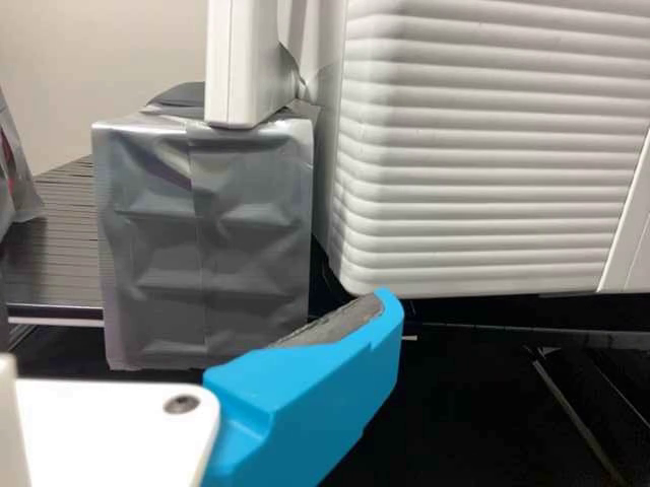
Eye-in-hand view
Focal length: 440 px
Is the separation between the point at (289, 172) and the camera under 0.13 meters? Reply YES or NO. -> NO
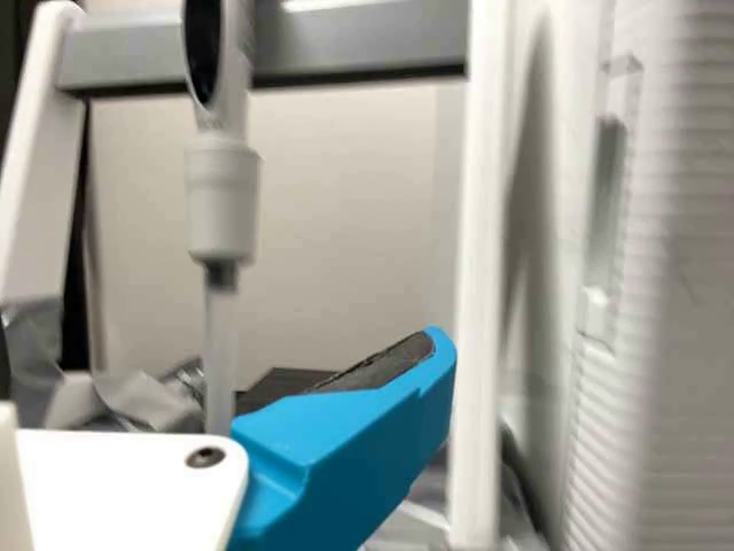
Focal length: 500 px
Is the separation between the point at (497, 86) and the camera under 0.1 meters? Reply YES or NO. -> NO
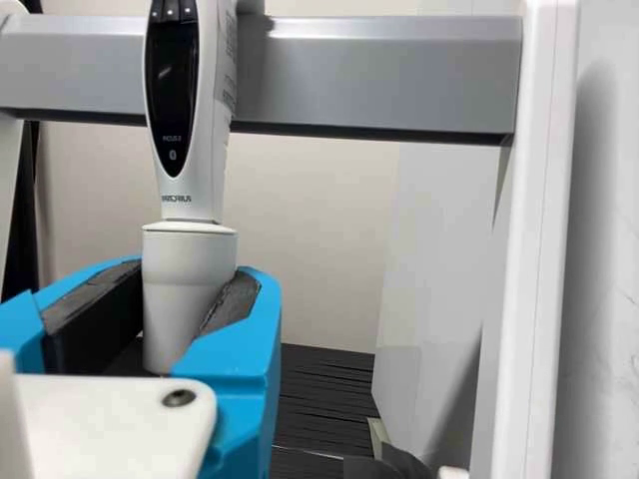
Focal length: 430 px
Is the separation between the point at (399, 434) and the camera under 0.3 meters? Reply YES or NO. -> NO
